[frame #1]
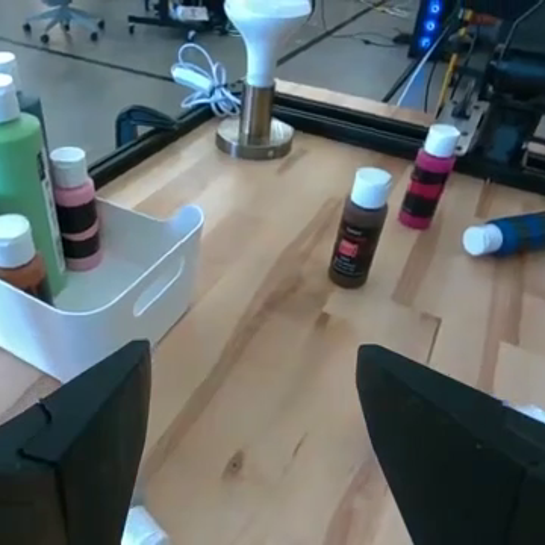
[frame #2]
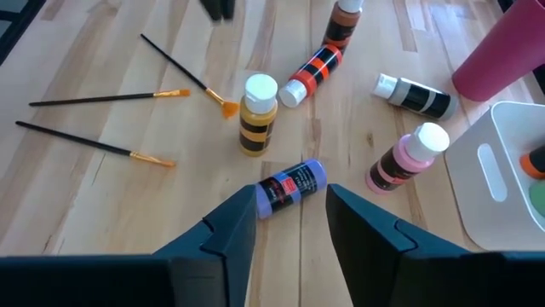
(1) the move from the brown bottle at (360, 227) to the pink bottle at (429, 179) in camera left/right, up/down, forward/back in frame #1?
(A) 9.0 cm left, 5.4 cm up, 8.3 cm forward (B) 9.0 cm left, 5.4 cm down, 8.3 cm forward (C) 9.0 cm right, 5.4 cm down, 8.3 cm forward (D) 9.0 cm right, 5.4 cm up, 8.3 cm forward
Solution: D
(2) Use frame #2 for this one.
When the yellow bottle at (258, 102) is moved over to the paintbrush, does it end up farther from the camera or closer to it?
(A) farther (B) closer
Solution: A
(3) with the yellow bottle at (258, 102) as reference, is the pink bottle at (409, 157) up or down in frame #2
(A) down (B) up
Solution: A
